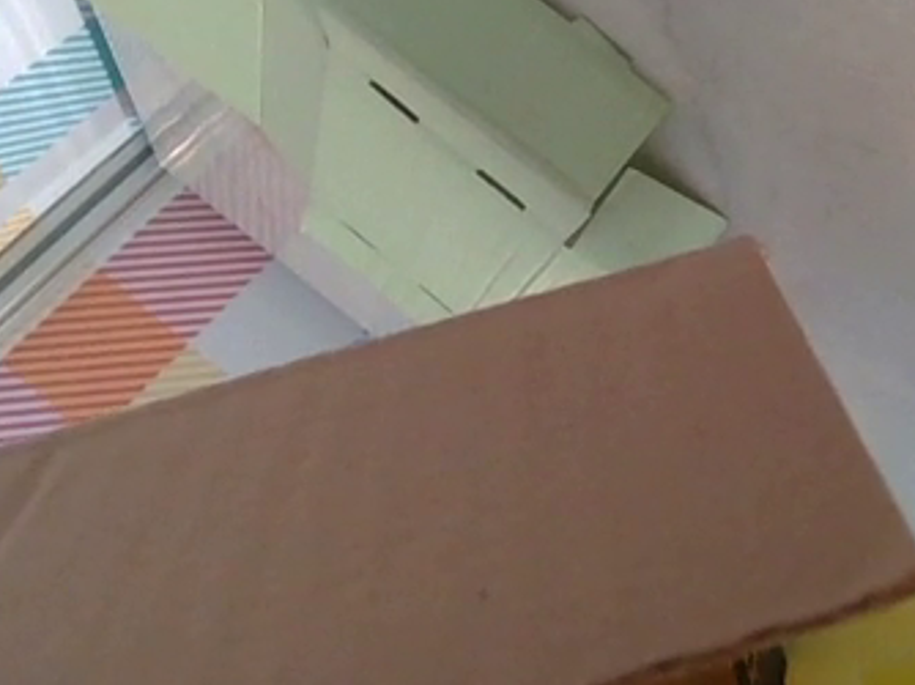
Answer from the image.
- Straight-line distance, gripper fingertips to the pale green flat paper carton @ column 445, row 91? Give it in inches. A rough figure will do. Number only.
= 9
